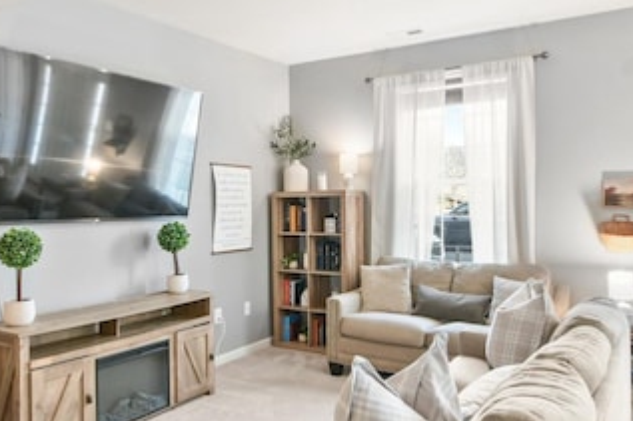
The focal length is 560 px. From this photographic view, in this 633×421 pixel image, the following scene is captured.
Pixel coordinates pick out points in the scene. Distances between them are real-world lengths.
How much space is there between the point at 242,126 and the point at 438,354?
365 centimetres

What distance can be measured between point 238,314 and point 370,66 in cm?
254

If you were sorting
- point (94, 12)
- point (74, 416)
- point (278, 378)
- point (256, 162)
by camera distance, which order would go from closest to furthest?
1. point (74, 416)
2. point (94, 12)
3. point (278, 378)
4. point (256, 162)

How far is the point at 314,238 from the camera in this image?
16.7 feet

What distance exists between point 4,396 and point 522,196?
12.2 ft

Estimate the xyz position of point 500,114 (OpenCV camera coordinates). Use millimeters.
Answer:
(1457, -772, 4548)

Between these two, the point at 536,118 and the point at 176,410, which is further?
the point at 536,118

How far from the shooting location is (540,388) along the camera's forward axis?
4.90ft

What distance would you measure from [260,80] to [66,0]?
2037mm

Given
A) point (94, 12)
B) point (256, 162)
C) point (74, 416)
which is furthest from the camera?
point (256, 162)

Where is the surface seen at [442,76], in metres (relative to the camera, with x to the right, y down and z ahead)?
(1.05, -1.14, 4.77)

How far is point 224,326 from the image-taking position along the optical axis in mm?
4731

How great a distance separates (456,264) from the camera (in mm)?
4603

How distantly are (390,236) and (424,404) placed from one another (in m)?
3.53

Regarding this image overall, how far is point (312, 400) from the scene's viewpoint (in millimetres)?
3852

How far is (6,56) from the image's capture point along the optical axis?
115 inches

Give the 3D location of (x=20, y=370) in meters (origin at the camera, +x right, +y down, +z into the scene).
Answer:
(-1.48, 0.79, 2.73)

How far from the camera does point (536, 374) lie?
1637 millimetres

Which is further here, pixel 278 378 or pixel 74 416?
pixel 278 378

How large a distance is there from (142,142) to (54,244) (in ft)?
2.92

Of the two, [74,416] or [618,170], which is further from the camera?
[618,170]

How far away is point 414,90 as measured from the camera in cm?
491

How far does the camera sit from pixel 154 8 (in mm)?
3818
